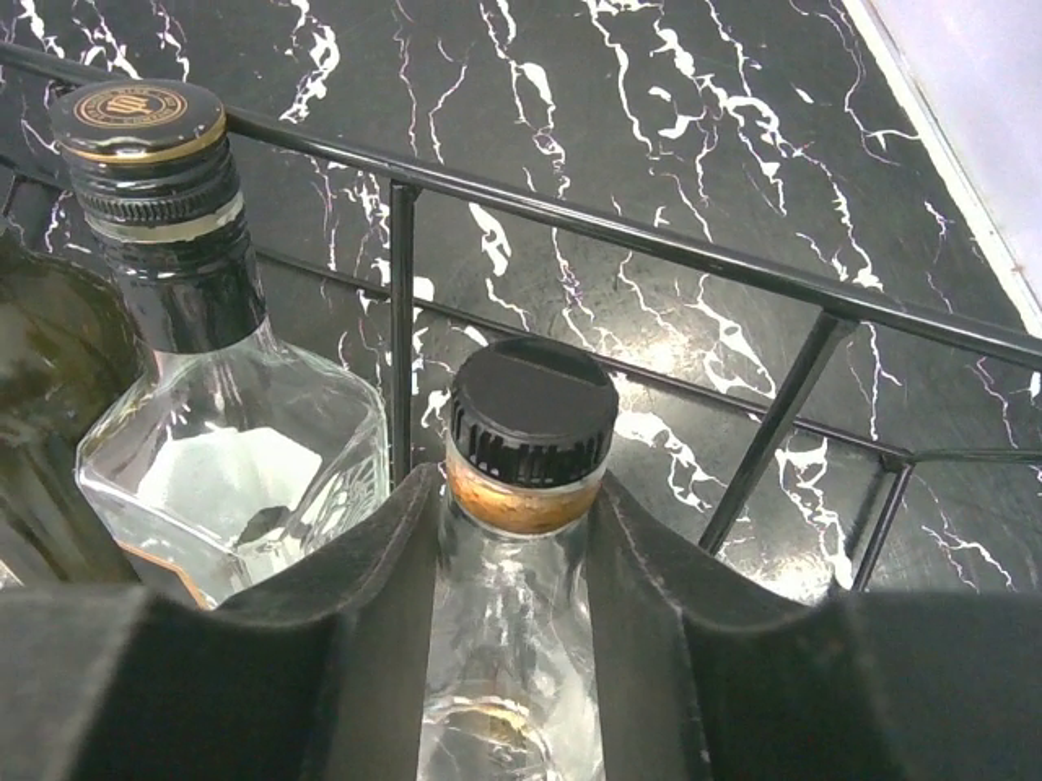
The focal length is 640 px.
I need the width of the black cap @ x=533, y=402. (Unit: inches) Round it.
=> 1in
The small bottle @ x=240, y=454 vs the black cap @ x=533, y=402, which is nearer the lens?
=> the black cap
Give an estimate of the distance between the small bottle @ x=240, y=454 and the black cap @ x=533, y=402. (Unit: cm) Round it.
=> 9cm
